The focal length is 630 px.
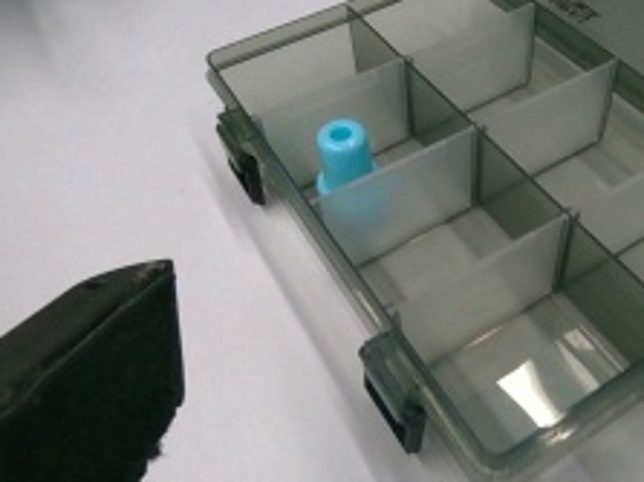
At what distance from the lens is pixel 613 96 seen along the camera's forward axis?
0.25 metres

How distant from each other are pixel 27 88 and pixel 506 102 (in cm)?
23.8

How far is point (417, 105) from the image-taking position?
244mm

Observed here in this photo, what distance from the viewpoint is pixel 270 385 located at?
0.21 metres

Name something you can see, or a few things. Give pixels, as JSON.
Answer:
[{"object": "grey see-through compartment box", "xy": [506, 220]}]

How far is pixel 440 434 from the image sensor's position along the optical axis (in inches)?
6.84

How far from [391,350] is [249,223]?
10.5 cm

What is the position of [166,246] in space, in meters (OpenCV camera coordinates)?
(-0.059, 0.002, 0.254)

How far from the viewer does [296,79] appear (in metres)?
0.28

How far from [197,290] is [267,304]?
2.8 centimetres

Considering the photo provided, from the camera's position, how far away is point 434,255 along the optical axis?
225 millimetres

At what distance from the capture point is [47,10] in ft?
1.27

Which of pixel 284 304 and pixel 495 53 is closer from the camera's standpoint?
pixel 284 304

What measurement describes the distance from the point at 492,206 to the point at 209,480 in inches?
5.12

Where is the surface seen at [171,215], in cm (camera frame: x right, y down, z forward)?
(-5.9, -1.0, 26.5)

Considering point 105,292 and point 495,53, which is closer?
point 105,292

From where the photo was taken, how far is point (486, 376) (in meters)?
0.19

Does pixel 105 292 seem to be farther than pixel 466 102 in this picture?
No
